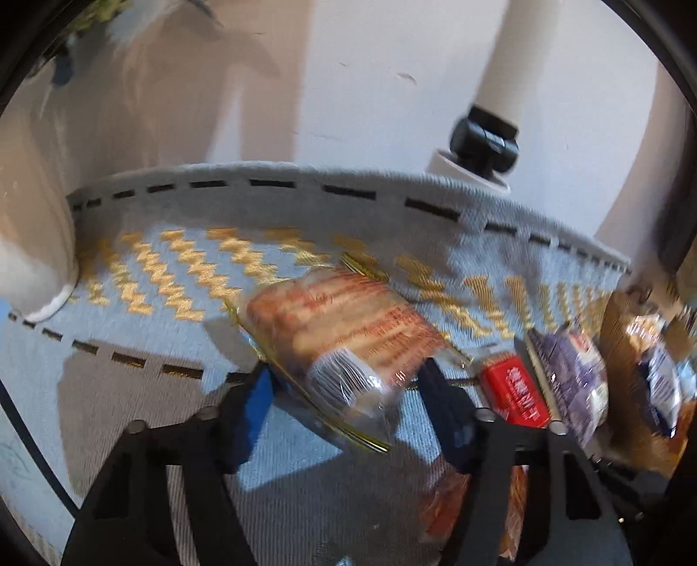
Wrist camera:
<question>How far away from the viewer does the point at (391, 514) sit?
[1] 9.1 centimetres
[2] 15.1 centimetres</question>
<answer>[1]</answer>
<question>Looking at this photo, what's the depth of the point at (370, 123)?
[1] 3.5 centimetres
[2] 7.4 centimetres
[3] 16.0 centimetres
[4] 34.3 centimetres</question>
<answer>[3]</answer>
<question>Estimate the real-world distance between the point at (223, 103) and the point at (279, 265).
[1] 5.8 centimetres
[2] 12.6 centimetres</question>
<answer>[2]</answer>
<question>How far into the scene is the point at (310, 241), counting from the camera?
[1] 22.8 centimetres
[2] 9.4 centimetres
[3] 14.7 centimetres</question>
<answer>[3]</answer>
<question>What's the depth to the point at (223, 103)?
[1] 21.5 centimetres
[2] 13.8 centimetres</question>
<answer>[2]</answer>
<question>Could you estimate how far the point at (389, 312) is from the camera?
[1] 11.7 centimetres
[2] 21.8 centimetres</question>
<answer>[1]</answer>
<question>Can you tell how far the point at (488, 109) is from the camera?
[1] 8.9 centimetres
[2] 5.8 centimetres</question>
<answer>[1]</answer>
